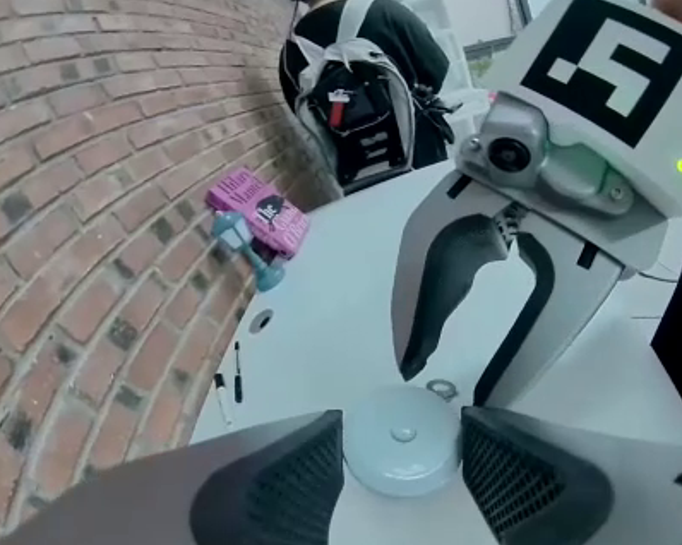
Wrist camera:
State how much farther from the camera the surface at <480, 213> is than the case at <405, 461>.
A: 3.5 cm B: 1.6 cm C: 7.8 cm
A

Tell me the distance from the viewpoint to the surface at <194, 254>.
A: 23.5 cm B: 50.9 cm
B

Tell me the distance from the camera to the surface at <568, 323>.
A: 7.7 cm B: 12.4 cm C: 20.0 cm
A

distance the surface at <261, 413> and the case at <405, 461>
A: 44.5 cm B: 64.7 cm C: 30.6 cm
C

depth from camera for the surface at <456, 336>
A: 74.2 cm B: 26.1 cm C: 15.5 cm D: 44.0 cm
B

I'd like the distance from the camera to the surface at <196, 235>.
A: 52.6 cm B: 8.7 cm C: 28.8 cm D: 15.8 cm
A

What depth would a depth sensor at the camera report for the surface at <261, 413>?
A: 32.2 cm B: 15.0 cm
A

